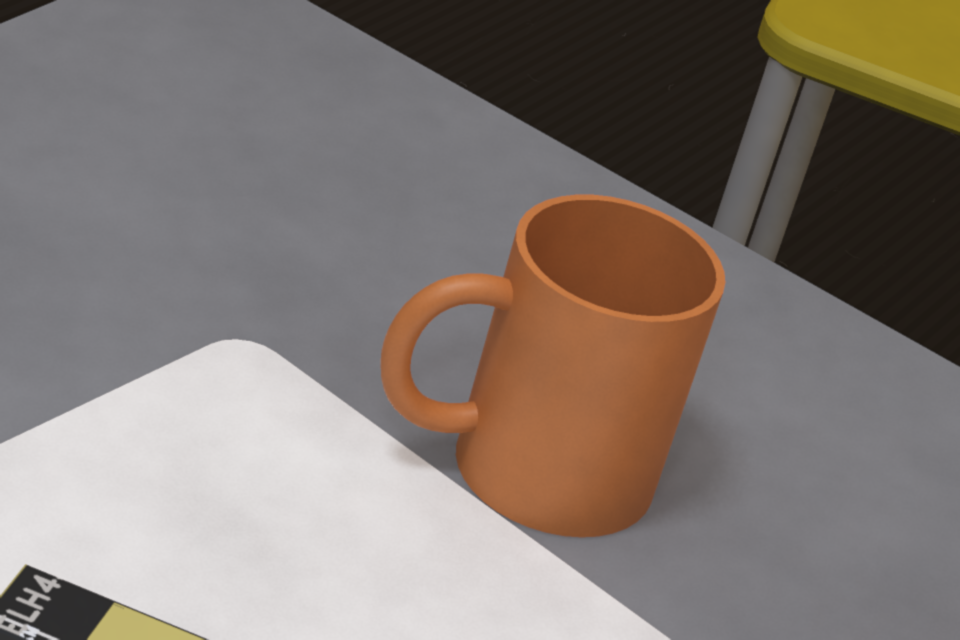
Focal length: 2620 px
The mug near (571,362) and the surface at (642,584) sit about 0.082 m from each other.
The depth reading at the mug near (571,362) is 0.828 m.
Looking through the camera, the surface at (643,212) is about 0.871 m away.
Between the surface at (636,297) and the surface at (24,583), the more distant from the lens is the surface at (636,297).
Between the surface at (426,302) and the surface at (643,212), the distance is 0.086 m.
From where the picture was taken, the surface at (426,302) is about 0.833 m away.
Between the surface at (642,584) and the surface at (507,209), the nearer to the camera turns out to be the surface at (642,584).
